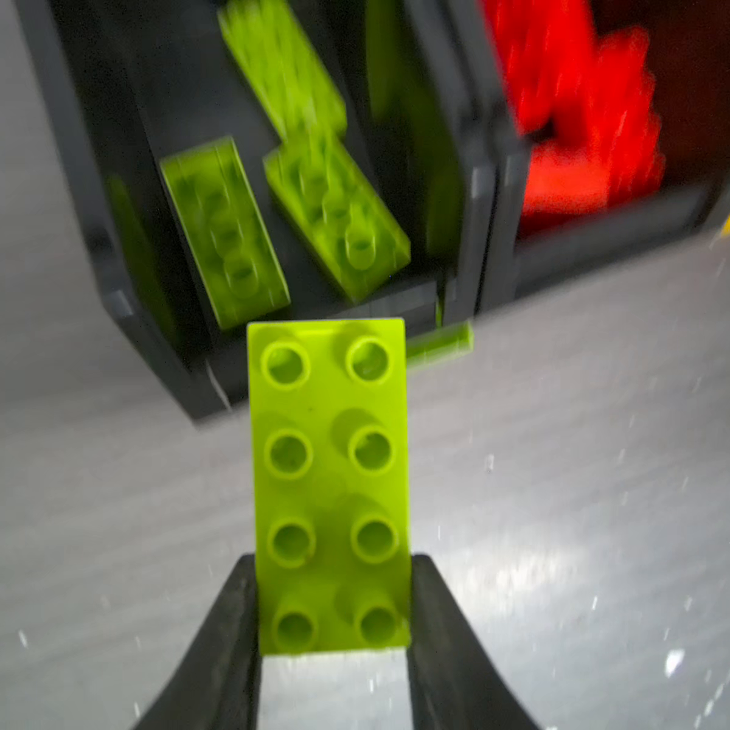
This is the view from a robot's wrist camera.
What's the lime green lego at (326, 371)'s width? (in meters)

0.031

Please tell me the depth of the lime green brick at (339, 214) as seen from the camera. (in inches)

7.1

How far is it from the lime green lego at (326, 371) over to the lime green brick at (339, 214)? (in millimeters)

115

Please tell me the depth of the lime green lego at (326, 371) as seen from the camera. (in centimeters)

8.3

